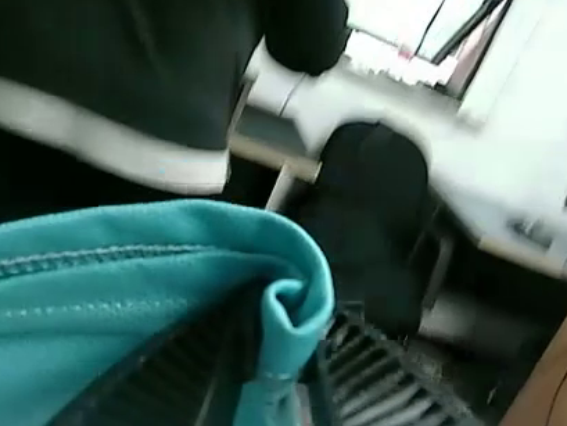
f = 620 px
Compute the depth of the surface at (305, 149) in camera coordinates. (in metres) Leave out the unit.
Answer:
1.86
The surface at (43, 71) is how far from the camera in metres? Leave out the unit.
Answer:
0.84
I'd like the distance from the camera to the surface at (406, 140). (in metres) Leave out the unit.
Answer:
2.12
If you stretched a string from the surface at (323, 200) straight to the surface at (458, 254), how long would it be in metres? Leave out the unit.
Answer:
0.52
From the camera, how far is the surface at (458, 254) in metres? Leave out the unit.
Answer:
2.16
Need depth of the surface at (323, 200) from the camera. (in metres) Leave out the unit.
Answer:
2.09
Estimate, in the real 3D scene, the distance from the surface at (406, 140) to the surface at (43, 71). (in metres) Leave out the unit.
Answer:
1.48
